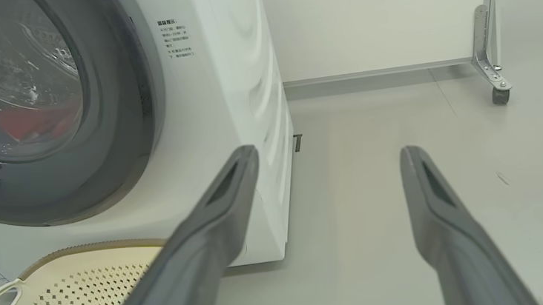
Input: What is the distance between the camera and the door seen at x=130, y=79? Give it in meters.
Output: 0.443 meters.
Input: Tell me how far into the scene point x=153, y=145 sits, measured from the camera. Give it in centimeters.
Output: 49.0 centimeters.
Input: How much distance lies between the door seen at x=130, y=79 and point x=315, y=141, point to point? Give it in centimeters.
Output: 66.4 centimeters.
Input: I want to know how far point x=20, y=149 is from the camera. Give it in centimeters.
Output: 58.9 centimeters.
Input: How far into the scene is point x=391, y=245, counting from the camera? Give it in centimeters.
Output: 68.9 centimeters.
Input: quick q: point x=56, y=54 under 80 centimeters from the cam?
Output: Yes.
